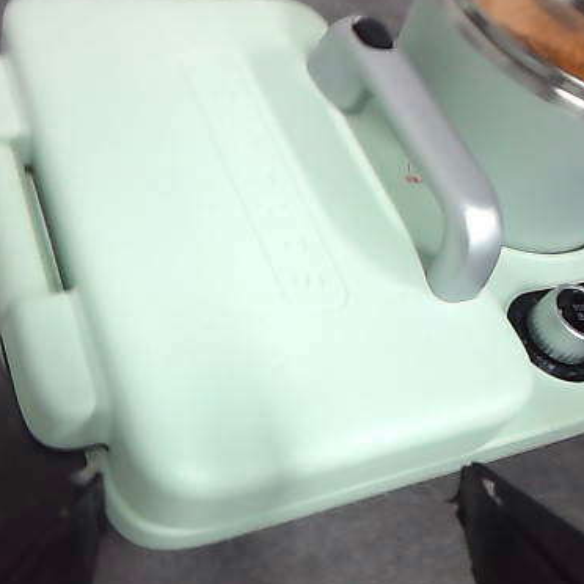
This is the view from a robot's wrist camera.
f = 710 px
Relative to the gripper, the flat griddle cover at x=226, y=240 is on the left.
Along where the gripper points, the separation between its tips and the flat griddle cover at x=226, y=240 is 0.162 m.
